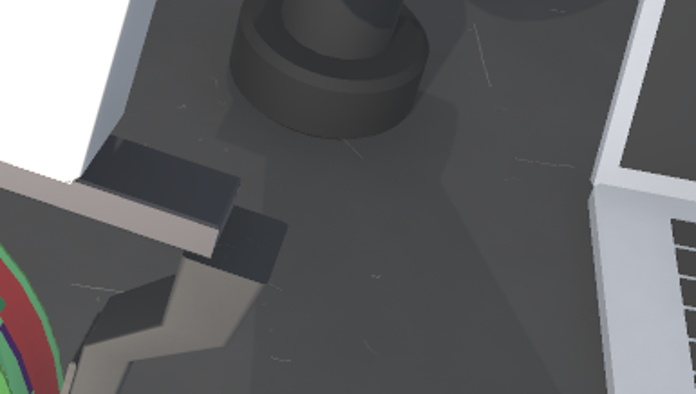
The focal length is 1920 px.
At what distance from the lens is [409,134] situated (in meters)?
0.883

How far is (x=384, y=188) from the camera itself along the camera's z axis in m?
0.851

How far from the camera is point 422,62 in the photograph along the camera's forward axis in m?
0.871

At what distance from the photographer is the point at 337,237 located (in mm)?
821
